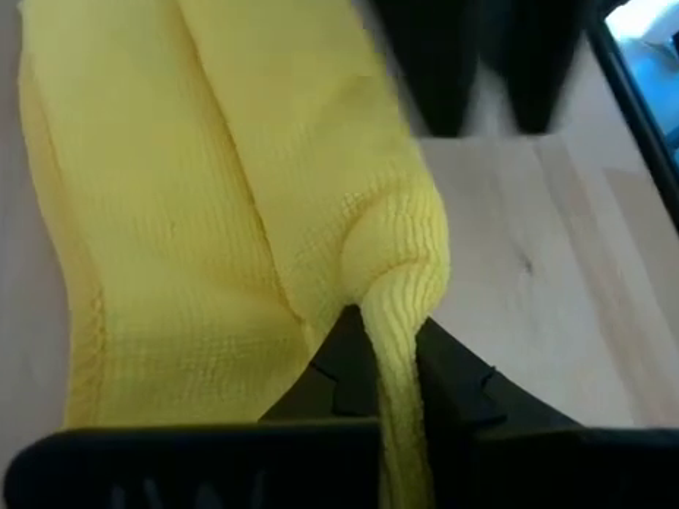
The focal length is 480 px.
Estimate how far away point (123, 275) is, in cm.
10.4
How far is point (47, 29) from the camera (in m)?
0.12
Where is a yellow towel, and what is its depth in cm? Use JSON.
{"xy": [237, 193], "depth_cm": 12.2}
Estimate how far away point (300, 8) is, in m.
0.12
